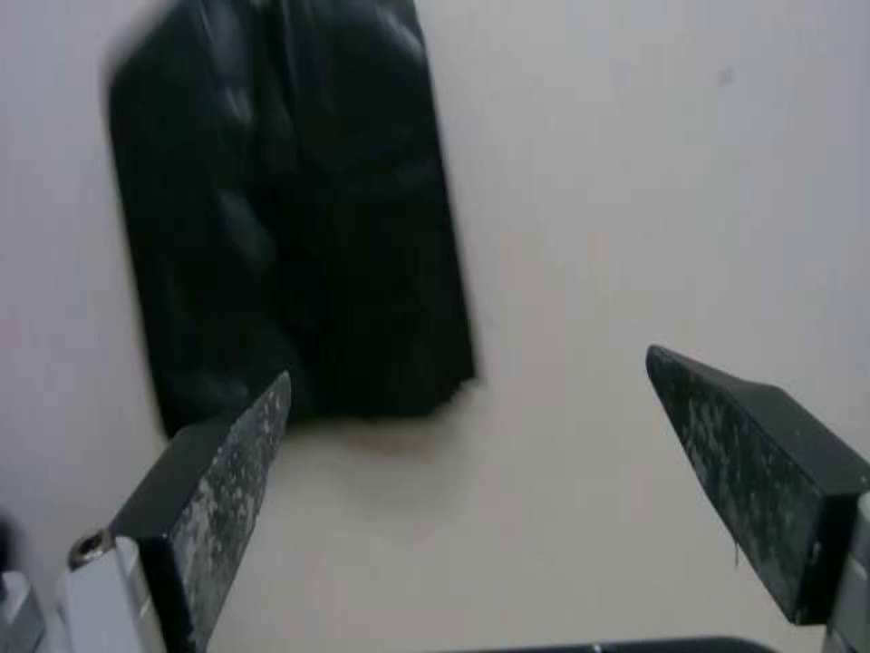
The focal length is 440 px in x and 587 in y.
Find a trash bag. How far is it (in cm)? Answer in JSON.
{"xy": [273, 125], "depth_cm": 39.7}
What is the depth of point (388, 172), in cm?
38.2
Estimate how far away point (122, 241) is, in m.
0.473
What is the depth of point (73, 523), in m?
0.516
